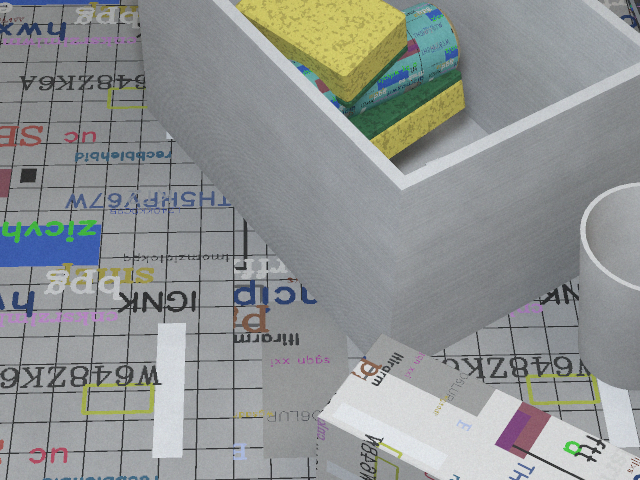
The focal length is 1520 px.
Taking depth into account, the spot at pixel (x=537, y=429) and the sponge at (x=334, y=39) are twenty-eight centimetres apart.
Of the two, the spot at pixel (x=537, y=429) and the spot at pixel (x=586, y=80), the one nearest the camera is the spot at pixel (x=537, y=429).
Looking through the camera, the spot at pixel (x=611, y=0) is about one hundred twenty-two centimetres away.
